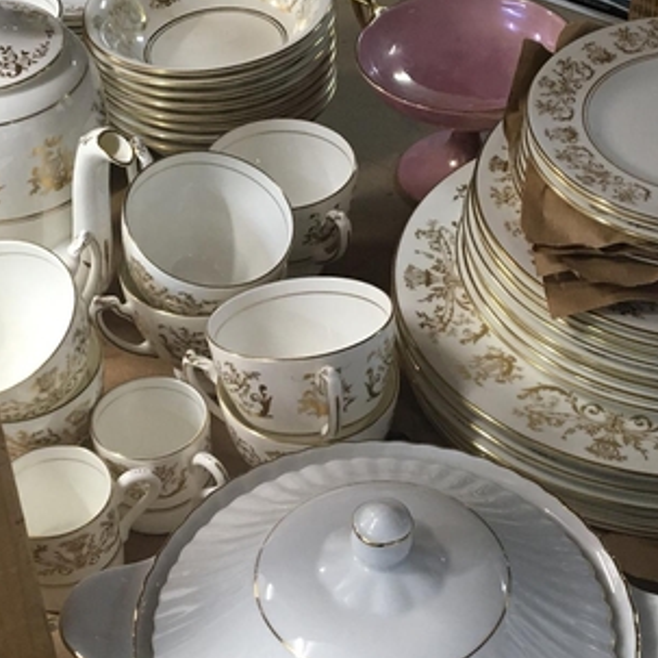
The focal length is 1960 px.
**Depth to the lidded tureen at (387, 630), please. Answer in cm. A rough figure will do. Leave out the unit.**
77

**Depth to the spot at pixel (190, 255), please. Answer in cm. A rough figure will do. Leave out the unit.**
105

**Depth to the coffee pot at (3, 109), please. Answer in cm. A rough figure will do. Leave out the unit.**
98

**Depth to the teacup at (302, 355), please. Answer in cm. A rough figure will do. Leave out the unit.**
96

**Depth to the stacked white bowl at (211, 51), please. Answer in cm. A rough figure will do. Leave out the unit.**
114

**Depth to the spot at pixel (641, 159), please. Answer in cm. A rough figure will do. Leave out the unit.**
93

